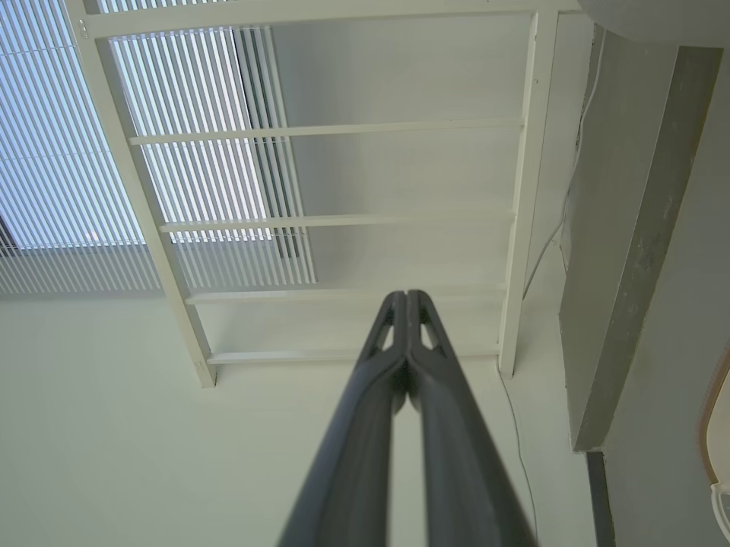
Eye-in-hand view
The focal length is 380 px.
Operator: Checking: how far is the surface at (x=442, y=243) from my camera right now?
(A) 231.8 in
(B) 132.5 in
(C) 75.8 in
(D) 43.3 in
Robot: D
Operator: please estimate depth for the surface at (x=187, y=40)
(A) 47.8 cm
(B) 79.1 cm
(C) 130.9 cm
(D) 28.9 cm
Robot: B
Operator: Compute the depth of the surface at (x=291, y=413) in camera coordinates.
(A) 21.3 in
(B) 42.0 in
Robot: B
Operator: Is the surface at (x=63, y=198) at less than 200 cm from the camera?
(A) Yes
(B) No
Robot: A
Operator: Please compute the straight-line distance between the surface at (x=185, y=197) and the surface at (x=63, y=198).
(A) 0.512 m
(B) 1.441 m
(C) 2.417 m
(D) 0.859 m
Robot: A
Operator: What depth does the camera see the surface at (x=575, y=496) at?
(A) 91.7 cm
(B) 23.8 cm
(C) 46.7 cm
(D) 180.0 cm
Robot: A
